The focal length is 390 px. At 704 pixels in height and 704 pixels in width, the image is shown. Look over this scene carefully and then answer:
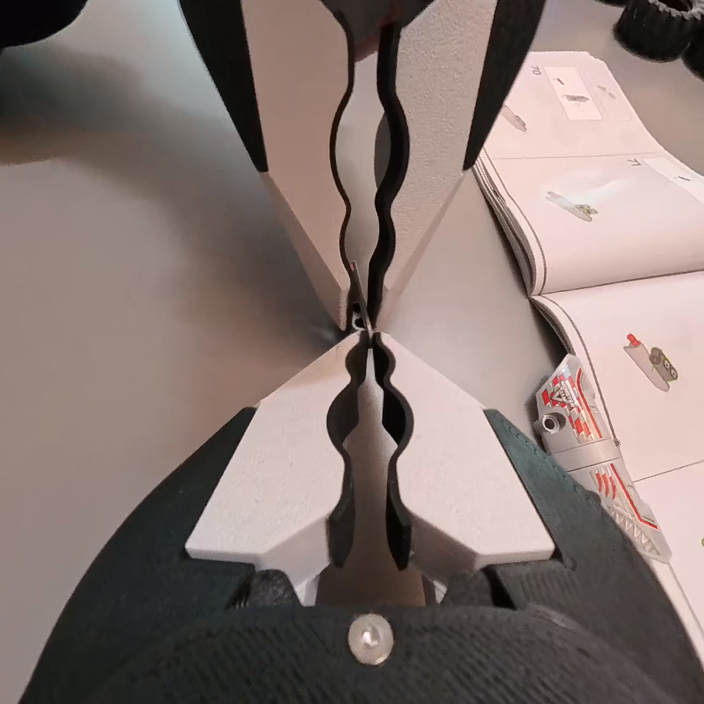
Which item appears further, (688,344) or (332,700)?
(688,344)

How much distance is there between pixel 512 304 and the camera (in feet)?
0.63

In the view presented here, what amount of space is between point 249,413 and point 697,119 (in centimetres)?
36.4

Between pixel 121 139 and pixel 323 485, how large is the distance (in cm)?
23.2

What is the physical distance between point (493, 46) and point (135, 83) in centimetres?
22.1

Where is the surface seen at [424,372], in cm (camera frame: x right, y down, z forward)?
(2.1, 0.6, 10.7)

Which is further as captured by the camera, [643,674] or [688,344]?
[688,344]

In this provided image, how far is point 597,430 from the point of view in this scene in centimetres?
15.1

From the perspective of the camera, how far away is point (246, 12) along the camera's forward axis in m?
0.10

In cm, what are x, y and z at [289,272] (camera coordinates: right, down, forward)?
(-2.9, -3.7, 19.1)

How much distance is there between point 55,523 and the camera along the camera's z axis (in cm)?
13.9

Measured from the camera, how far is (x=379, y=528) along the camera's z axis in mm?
144

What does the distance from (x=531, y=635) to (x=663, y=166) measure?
0.29 meters

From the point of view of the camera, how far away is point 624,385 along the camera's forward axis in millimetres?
166

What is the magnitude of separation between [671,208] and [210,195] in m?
0.24

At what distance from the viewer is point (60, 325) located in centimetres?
17.1

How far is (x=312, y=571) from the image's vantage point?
0.07 meters

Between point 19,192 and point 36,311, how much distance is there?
0.07 metres

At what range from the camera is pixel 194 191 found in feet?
0.68

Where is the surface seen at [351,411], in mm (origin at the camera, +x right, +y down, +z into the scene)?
(0, 17, 106)
